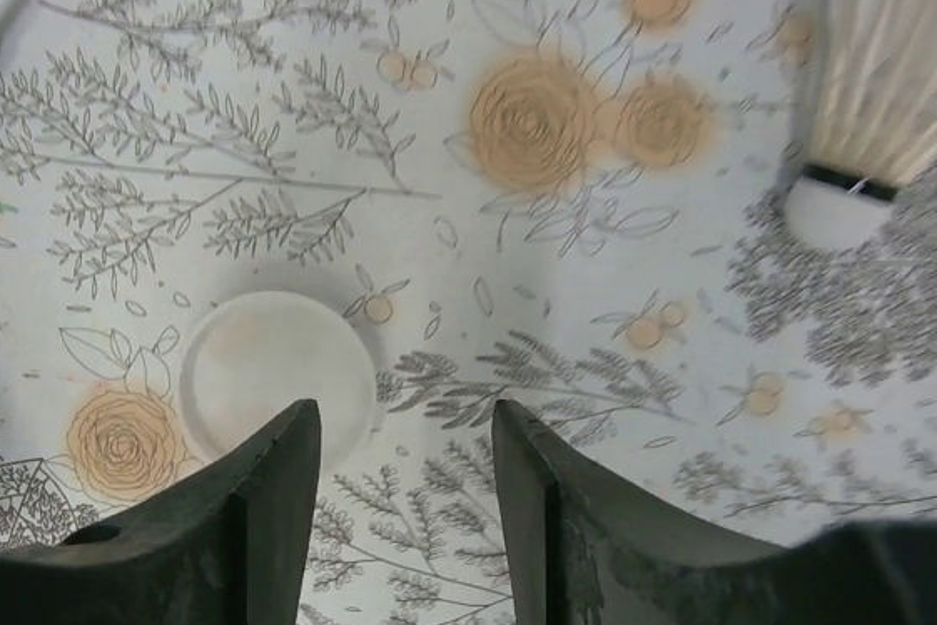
Input: my fingertips and the fragile white feather shuttlecock: how far apart? Report lengths in meters.
Output: 0.159 m
